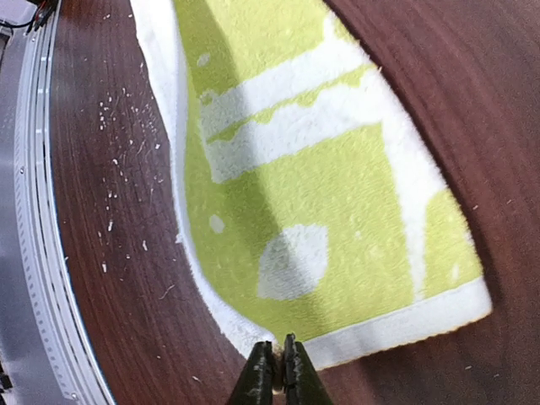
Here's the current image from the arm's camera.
the towel at (325, 232) lateral position vs fingertips: Right 0.020 metres.
the towel at (325, 232) depth from viewpoint: 0.120 metres.
the towel at (325, 232) above/below tool axis (wrist cam): Up 0.027 metres.
